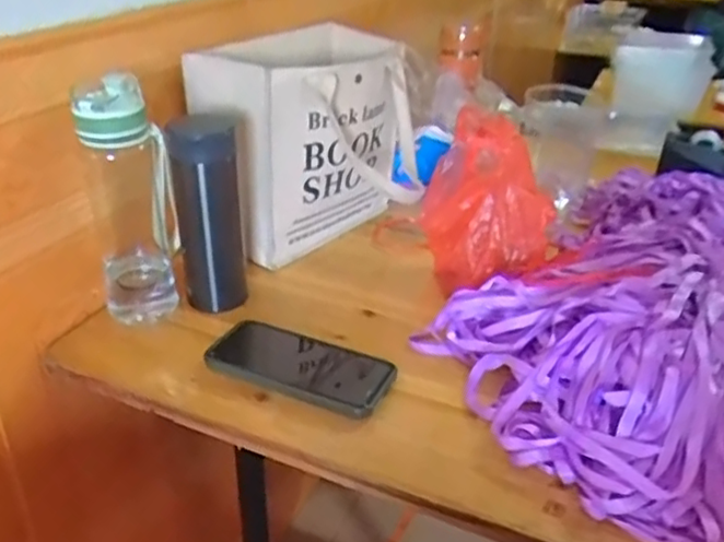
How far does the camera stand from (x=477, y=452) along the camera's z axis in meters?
0.547

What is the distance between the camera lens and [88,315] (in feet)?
2.349

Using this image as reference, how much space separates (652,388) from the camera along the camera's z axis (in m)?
0.506

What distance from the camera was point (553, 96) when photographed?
2.196 m

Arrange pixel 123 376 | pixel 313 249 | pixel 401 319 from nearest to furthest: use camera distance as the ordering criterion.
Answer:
pixel 123 376, pixel 401 319, pixel 313 249

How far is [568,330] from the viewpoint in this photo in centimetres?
59.8

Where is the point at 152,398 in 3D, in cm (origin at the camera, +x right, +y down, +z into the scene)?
(-18.3, 11.1, 60.0)

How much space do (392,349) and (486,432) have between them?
0.421 feet

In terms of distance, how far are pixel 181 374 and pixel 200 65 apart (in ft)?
1.085

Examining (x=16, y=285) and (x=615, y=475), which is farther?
(x=16, y=285)

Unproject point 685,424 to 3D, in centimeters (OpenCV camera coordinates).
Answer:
(23.2, 11.0, 49.3)

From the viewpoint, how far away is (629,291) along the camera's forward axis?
58.5cm

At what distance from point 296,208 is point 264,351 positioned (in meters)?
0.196

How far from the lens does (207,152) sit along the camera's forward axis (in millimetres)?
638

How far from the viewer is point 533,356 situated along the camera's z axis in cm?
60.4

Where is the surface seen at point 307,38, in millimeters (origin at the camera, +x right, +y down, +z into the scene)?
(-68, -292, 862)

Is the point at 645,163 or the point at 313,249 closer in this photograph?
the point at 313,249

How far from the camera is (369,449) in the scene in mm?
547

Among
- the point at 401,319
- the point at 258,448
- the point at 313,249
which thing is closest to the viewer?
the point at 258,448

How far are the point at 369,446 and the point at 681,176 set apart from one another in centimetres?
59.7

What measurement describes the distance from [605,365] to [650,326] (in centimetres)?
4.7

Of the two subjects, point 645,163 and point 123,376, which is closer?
point 123,376

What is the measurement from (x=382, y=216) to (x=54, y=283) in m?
0.432
